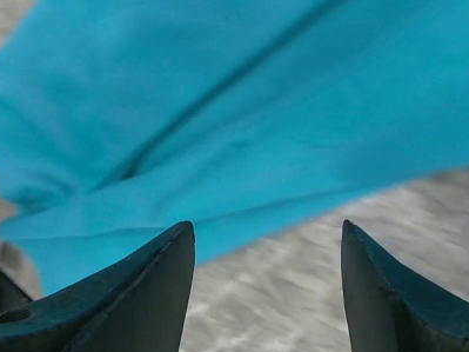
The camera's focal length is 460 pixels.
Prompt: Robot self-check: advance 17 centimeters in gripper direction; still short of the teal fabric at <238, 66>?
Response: no

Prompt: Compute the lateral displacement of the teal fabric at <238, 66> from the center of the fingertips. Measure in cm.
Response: left by 2 centimeters

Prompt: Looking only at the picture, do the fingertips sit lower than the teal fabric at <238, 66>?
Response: yes

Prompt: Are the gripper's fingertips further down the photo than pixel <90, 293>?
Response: no

